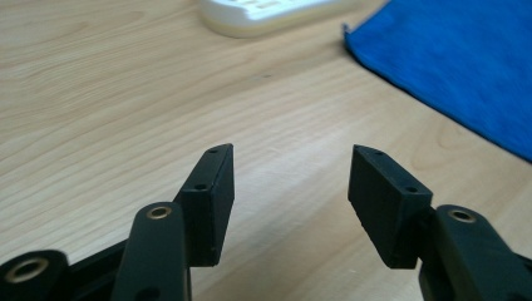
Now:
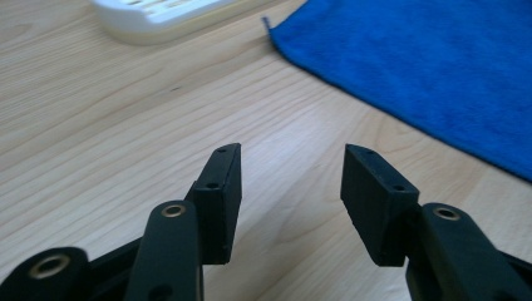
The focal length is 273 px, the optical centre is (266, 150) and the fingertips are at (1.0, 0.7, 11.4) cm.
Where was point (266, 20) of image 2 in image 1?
[344, 26]
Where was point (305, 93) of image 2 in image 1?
[376, 92]
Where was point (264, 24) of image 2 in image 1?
[341, 29]
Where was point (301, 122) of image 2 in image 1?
[374, 115]
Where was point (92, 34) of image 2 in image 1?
[193, 24]
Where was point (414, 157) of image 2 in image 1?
[471, 157]
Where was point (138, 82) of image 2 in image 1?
[234, 67]
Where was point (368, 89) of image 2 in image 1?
[431, 94]
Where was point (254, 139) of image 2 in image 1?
[325, 130]
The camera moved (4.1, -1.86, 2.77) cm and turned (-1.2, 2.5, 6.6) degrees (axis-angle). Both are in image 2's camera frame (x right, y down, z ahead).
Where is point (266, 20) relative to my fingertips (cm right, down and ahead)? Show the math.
Same point in image 1: (344, 26)
Lens distortion: small
Corrected for the turn = (344, 26) rotated by (1.2, -2.5, -6.6) degrees = (317, 13)
Disparity in x = 317 - 266 = 51 px
Pixels from centre = 317 - 266 = 51 px
Depth = (focal length * move right - pixels from centre * move ahead) / disparity = (273 * 4.1 - 51 * 2.77) / 51 = (1119.3 - 141.27) / 51 = 978.03 / 51 = 19.2 cm
Right of the camera = (x - centre x) * depth / focal length = (266 - 266) * 19.2 / 273 = 0.0 cm
Down from the camera = (y - centre y) * depth / focal length = (20 - 150) * 19.2 / 273 = -9.1 cm
From the fingertips = (right, down, depth) - fingertips = (0.0, -9.1, 19.2) - (1.0, 0.7, 11.4) = (-1.0, -9.8, 7.8) cm
Would the fingertips close on that exact spot? no
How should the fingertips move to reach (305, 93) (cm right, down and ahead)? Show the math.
Same point in image 1: (376, 92)
Lens distortion: small
Corrected for the turn = (376, 92) rotated by (1.2, -2.5, -6.6) degrees = (355, 76)
Disparity in x = 355 - 305 = 50 px
Pixels from centre = 355 - 266 = 89 px
Depth = (focal length * move right - pixels from centre * move ahead) / disparity = (273 * 4.1 - 89 * 2.77) / 50 = (1119.3 - 246.53) / 50 = 872.77 / 50 = 17.5 cm
Right of the camera = (x - centre x) * depth / focal length = (305 - 266) * 17.5 / 273 = 2.5 cm
Down from the camera = (y - centre y) * depth / focal length = (93 - 150) * 17.5 / 273 = -3.7 cm
From the fingertips = (right, down, depth) - fingertips = (2.5, -3.7, 17.5) - (1.0, 0.7, 11.4) = (1.5, -4.4, 6.1) cm
Would the fingertips close on that exact spot? no
